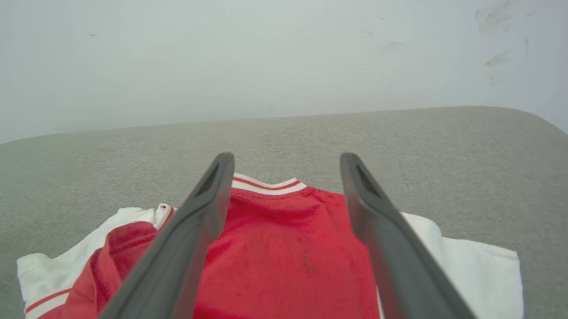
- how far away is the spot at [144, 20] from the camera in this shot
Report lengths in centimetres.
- 54.5 centimetres
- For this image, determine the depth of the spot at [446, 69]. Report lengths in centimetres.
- 54.6 centimetres
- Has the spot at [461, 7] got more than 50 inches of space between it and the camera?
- no
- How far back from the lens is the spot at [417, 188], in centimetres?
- 28.9 centimetres
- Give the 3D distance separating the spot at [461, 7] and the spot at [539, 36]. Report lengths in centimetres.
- 17.4 centimetres
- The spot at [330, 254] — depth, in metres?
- 0.210 metres
